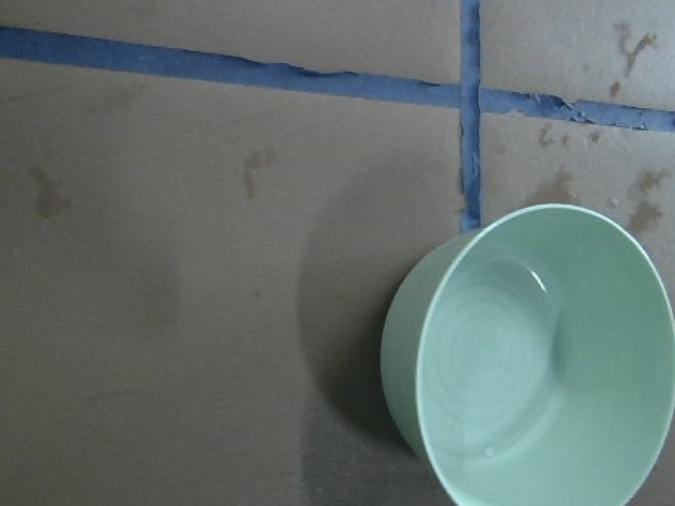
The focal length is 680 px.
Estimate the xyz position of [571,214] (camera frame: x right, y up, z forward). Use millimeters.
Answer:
(83, 14, 246)

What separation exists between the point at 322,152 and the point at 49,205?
9.7cm

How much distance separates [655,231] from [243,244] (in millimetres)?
201

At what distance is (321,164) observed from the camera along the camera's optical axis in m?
0.252

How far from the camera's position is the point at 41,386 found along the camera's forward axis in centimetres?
21.2

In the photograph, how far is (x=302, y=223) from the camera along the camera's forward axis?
24.9cm

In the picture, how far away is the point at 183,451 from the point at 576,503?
0.145m

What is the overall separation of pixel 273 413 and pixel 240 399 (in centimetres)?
1.3

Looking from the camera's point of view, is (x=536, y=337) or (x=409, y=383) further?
(x=536, y=337)

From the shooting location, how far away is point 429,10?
27.0cm

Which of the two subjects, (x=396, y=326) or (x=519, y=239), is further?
(x=519, y=239)

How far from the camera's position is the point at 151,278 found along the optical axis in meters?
0.226

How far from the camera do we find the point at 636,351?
10.96 inches

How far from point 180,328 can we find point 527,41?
18.8 centimetres

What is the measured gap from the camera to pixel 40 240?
0.211 metres

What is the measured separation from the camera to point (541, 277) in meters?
0.290

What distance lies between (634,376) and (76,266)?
21.5 centimetres

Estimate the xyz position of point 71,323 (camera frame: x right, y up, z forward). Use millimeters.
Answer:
(-85, -23, 216)

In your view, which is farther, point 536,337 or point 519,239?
point 536,337

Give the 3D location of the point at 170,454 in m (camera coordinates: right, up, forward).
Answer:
(-0.056, -0.068, 0.231)

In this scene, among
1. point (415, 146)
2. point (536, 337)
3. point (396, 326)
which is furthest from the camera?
point (536, 337)

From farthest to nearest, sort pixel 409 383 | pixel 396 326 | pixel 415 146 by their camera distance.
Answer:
1. pixel 415 146
2. pixel 396 326
3. pixel 409 383

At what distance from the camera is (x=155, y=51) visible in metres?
0.224
